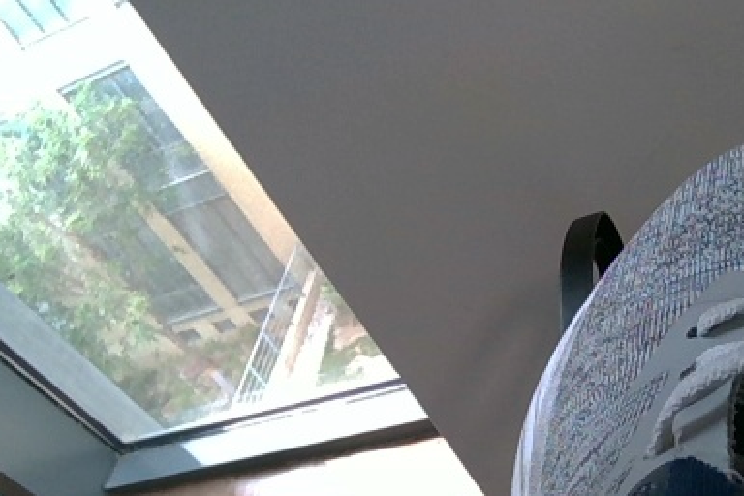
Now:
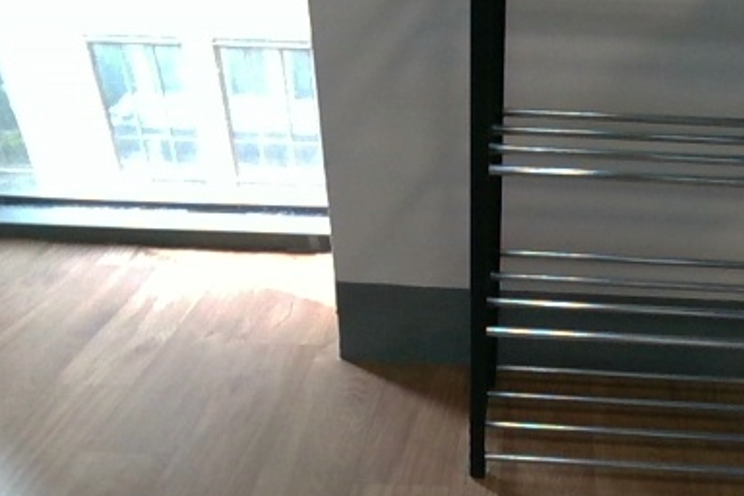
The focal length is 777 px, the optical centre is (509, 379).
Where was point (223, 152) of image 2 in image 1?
hidden
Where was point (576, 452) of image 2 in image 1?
hidden
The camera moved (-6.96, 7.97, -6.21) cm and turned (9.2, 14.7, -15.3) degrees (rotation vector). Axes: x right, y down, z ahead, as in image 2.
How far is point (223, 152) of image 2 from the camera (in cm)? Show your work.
Same point in image 1: hidden, so can't triangulate
Estimated depth: about 146.2 cm
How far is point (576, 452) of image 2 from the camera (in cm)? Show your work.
Same point in image 1: hidden, so can't triangulate
Estimated depth: about 90.2 cm
